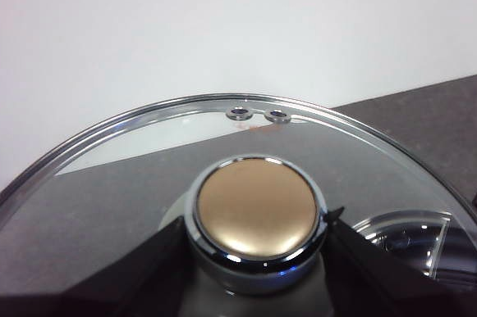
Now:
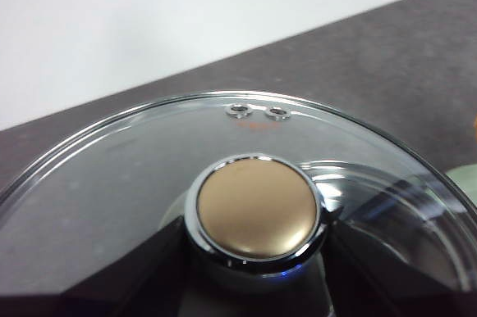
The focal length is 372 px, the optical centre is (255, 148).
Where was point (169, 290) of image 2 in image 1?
on the gripper
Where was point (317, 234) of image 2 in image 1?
moved
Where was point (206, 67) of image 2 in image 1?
hidden
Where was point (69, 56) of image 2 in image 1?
hidden
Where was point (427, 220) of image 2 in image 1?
out of view
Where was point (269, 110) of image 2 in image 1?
moved
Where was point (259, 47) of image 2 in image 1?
[370, 100]
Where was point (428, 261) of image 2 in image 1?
out of view
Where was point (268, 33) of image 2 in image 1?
[380, 87]
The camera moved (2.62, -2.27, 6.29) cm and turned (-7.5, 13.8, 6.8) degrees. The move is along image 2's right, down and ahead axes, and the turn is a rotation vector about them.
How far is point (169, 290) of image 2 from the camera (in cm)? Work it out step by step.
Match in image 1: it moves with the camera, so can't triangulate
Depth by eye ≈ 10.3 cm
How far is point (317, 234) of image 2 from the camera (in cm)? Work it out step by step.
Match in image 1: it moved, so can't triangulate
Depth by eye ≈ 10.6 cm
